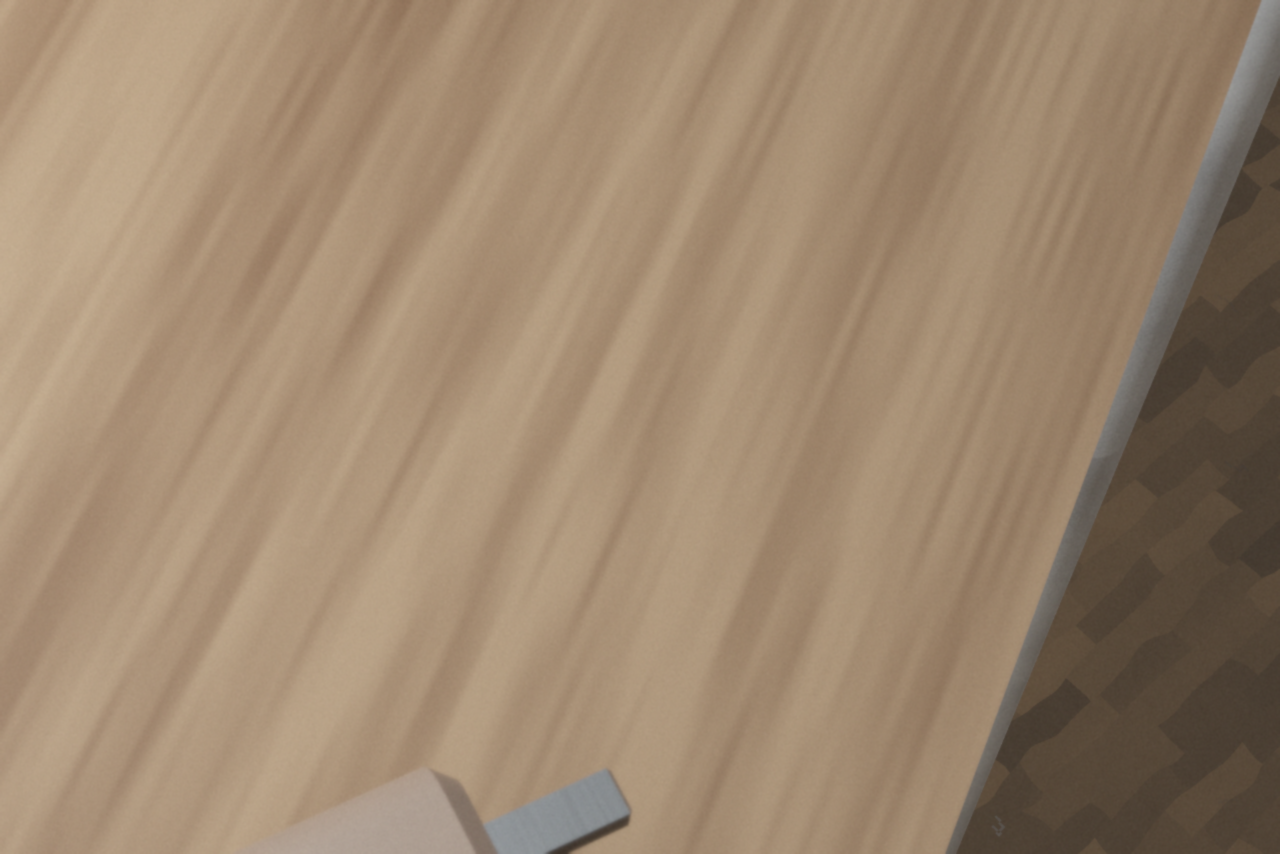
Prompt: Depth check: is the surface at (x=960, y=828) in front of the surface at (x=80, y=366) from the camera's point of view? True or false?
Response: False

Prompt: Is the distance from the camera to the surface at (x=979, y=777) greater than the distance to the surface at (x=345, y=604)? True or false?
Response: True

Prompt: What's the distance to the surface at (x=29, y=572) from the camera position?
Response: Around 40.4 centimeters

Prompt: Say the depth of the surface at (x=1010, y=735).
Response: Around 105.4 centimeters

Prompt: The surface at (x=374, y=194) — depth?
Response: Around 43.2 centimeters

Prompt: How far apart, point to point, are the surface at (x=960, y=828) and the surface at (x=29, y=572)?
Response: Around 59.7 centimeters

Prompt: How much distance lies between the surface at (x=80, y=366) and the surface at (x=374, y=194), point to point?
Response: Around 4.5 centimeters

